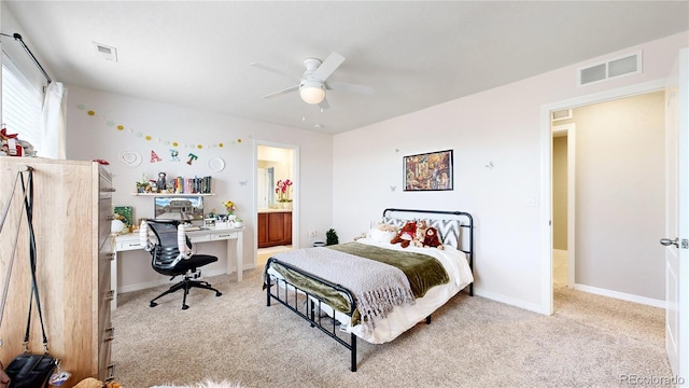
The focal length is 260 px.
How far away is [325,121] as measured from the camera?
4.57m

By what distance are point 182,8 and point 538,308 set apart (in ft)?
13.9

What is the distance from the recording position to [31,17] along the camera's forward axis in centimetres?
191

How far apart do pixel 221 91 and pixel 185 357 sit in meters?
2.82

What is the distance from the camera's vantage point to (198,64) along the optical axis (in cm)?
259

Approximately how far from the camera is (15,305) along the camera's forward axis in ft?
3.07

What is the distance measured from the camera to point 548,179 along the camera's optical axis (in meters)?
2.82

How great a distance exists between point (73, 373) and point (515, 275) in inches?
145

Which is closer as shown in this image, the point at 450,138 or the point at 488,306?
the point at 488,306

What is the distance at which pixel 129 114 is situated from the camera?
11.5ft

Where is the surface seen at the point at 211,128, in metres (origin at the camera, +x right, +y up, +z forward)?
(-2.07, 1.01, 4.12)

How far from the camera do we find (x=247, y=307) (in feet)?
9.77

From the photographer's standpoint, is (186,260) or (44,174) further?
(186,260)

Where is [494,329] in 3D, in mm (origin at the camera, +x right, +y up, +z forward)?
(1428, -1284, 2516)

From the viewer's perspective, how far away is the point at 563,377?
1.87 m

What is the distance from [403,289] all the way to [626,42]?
2.85m

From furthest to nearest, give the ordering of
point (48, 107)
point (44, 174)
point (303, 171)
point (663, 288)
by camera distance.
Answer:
point (303, 171) → point (663, 288) → point (48, 107) → point (44, 174)

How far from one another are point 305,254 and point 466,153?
2.46 meters

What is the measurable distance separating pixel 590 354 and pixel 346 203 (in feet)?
12.8

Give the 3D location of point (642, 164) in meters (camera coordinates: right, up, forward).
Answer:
(3.53, 0.35, 3.13)

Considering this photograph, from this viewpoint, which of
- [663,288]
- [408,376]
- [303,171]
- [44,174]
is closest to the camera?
[44,174]

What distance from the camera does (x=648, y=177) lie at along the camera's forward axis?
3.09 meters

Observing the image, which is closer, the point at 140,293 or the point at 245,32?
the point at 245,32
